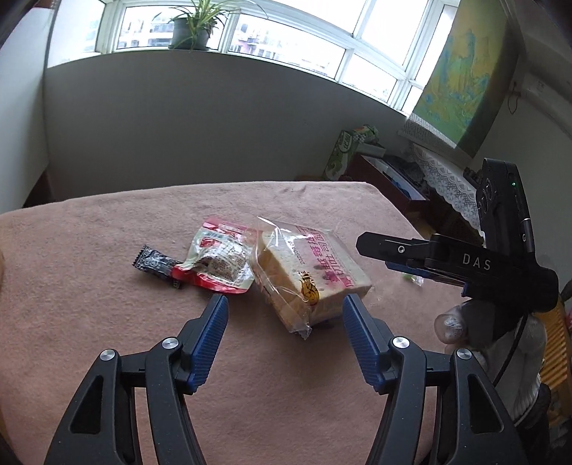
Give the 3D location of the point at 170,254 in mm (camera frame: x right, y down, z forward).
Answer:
(-114, 22, 206)

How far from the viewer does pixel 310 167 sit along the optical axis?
3.165ft

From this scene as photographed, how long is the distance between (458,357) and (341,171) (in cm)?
93.5

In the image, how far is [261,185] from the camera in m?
0.35

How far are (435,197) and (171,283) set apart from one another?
1.37 meters

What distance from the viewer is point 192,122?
60.8 centimetres

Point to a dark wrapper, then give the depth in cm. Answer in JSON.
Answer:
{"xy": [153, 262], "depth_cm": 18.2}

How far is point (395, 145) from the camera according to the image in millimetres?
1074

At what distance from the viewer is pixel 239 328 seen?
0.575ft

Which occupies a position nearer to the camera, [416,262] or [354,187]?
[416,262]

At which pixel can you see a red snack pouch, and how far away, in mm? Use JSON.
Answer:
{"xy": [217, 261], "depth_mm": 203}

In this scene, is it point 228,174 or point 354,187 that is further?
point 228,174

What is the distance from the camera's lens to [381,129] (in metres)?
0.96

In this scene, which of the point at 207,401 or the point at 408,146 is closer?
the point at 207,401

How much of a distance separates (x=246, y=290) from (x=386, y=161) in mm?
978

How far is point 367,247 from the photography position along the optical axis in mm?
162

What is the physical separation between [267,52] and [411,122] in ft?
3.26

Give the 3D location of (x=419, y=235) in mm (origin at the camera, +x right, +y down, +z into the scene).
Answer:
(251, 5, 381)

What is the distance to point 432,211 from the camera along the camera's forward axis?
46.51 inches
